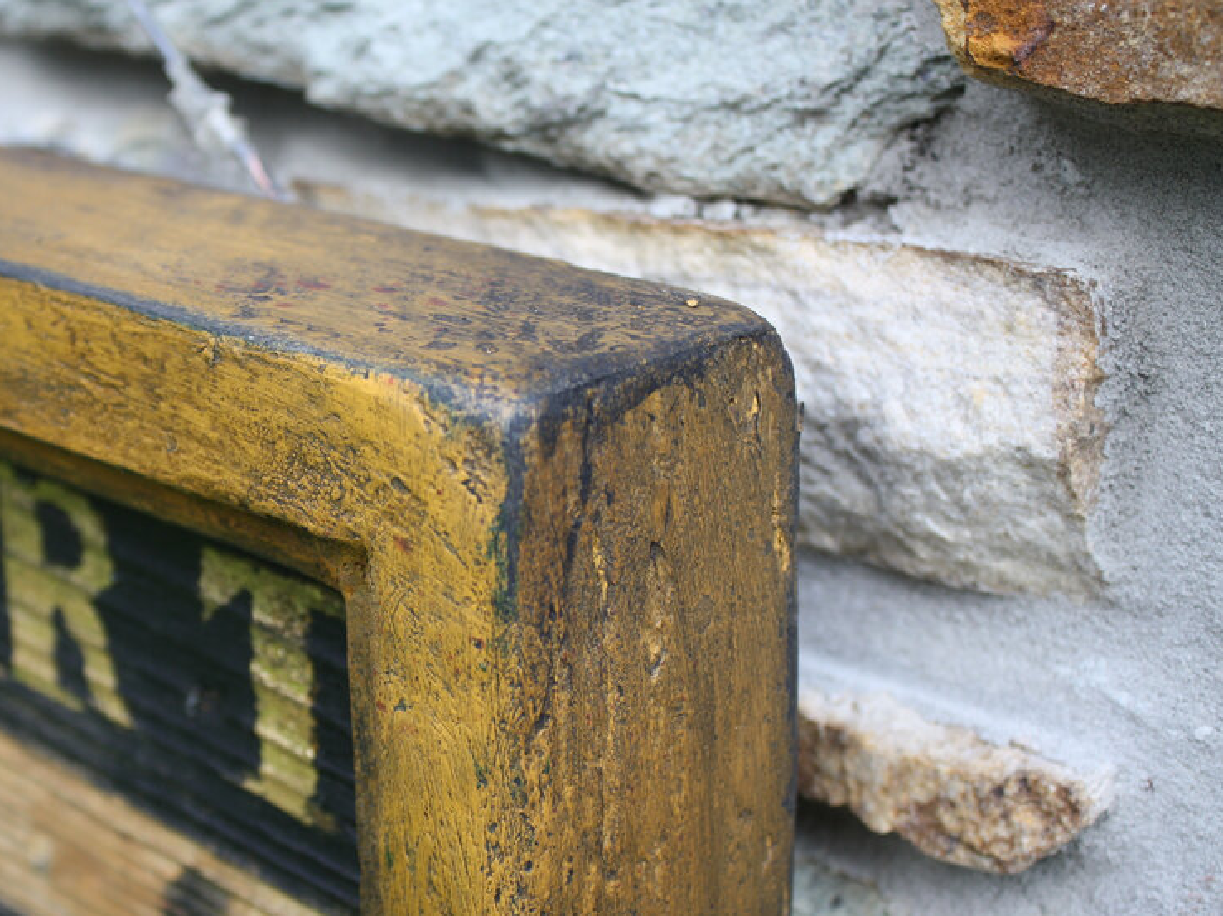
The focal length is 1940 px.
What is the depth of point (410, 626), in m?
0.380
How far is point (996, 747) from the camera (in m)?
0.431
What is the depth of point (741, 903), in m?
0.423
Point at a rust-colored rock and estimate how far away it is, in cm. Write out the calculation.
Position in the image: (940, 784)
Edges: (797, 731), (1082, 830)
Size in the image = √((1082 − 797)² + (830 − 731)²) = 302 px
True size ≈ 6.8 cm
Distance from the camera = focal length × true size ÷ size in the image = 1940 × 6.8 ÷ 302 = 43.7 cm
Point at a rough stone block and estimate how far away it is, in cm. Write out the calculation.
Position in the image: (880, 381)
Edges: (323, 189), (1092, 494)
Size in the image = √((1092 − 323)² + (494 − 189)²) = 827 px
True size ≈ 18.2 cm
Distance from the camera = focal length × true size ÷ size in the image = 1940 × 18.2 ÷ 827 = 42.7 cm
